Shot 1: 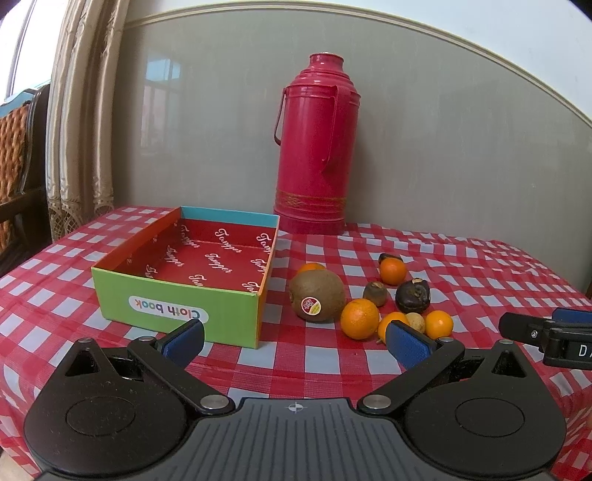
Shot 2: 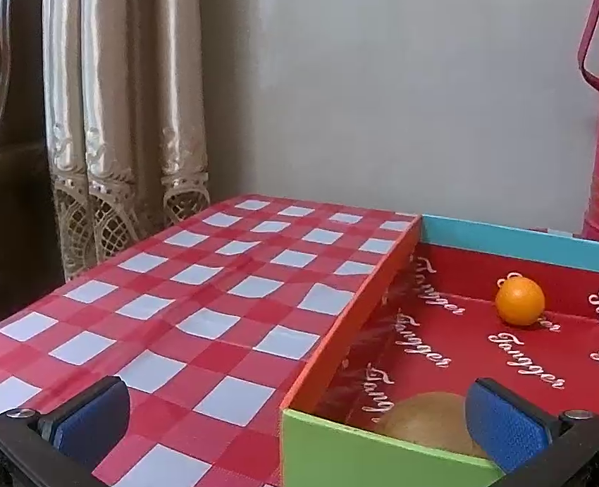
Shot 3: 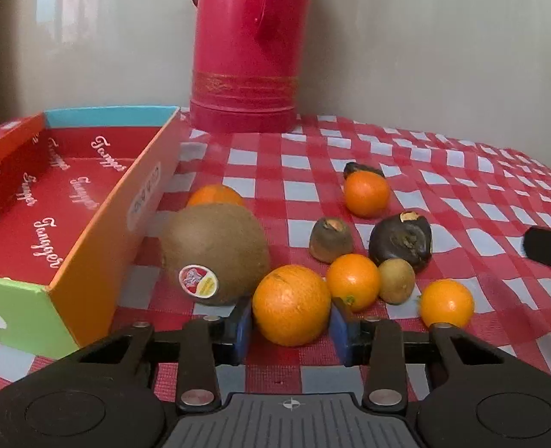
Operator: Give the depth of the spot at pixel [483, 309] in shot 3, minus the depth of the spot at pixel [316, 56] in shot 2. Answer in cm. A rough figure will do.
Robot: -43 cm
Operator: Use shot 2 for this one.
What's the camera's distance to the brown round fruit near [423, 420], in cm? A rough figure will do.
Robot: 18 cm
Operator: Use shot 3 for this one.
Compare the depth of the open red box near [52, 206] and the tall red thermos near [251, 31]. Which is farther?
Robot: the tall red thermos
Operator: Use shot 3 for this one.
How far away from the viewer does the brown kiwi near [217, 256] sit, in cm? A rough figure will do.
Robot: 15 cm
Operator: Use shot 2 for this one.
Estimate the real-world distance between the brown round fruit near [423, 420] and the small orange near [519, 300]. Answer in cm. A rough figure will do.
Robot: 17 cm
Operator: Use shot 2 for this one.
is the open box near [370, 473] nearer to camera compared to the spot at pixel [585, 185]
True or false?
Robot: true
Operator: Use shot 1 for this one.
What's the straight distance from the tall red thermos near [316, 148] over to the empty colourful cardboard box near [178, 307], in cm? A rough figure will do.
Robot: 36 cm
